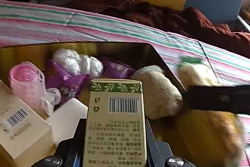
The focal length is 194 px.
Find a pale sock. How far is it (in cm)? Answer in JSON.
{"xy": [161, 90], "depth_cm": 24.6}
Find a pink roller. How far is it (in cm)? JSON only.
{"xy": [27, 81], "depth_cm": 19.3}
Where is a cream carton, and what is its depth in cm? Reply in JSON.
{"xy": [10, 121], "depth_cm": 16.1}
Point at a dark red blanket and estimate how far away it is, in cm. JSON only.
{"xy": [176, 17], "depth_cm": 79.1}
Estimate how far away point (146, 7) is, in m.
0.68
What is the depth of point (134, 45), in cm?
31.0
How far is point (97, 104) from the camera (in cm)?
10.6
